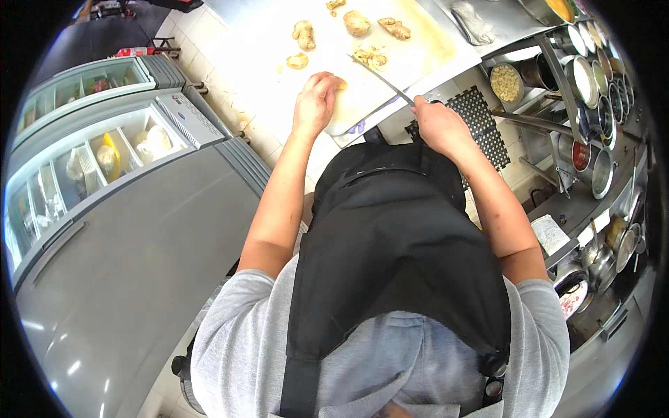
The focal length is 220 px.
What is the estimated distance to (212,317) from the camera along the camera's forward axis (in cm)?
21.1

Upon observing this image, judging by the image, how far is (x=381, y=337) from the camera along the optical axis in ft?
0.559

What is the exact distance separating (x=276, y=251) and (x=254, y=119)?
1.328m

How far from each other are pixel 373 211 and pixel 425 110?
20.4 cm

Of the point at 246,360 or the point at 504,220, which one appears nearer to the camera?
the point at 246,360

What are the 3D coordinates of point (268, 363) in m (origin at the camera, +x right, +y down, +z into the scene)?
(-0.059, 0.129, 0.150)

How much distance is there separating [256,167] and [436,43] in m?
1.058

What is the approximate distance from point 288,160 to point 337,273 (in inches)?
10.36

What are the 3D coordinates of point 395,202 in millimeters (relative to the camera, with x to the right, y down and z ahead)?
(82, -20, 282)

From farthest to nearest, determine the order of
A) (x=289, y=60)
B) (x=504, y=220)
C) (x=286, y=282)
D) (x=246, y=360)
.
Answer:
(x=289, y=60) > (x=504, y=220) > (x=286, y=282) > (x=246, y=360)

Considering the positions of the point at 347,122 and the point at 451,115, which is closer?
the point at 451,115

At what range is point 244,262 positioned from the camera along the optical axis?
1.133ft

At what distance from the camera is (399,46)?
341 millimetres

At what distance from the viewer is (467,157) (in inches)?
11.04

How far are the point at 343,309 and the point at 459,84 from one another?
1.401m

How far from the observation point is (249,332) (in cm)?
17.9

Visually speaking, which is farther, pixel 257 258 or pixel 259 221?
pixel 259 221

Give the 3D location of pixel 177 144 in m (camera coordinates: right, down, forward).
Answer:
(-0.872, -0.404, 0.902)

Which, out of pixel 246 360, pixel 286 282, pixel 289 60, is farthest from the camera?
pixel 289 60

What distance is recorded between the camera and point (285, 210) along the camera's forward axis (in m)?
0.399

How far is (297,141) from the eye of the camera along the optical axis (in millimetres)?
393

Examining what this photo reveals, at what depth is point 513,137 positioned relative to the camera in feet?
3.299

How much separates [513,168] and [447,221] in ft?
4.684
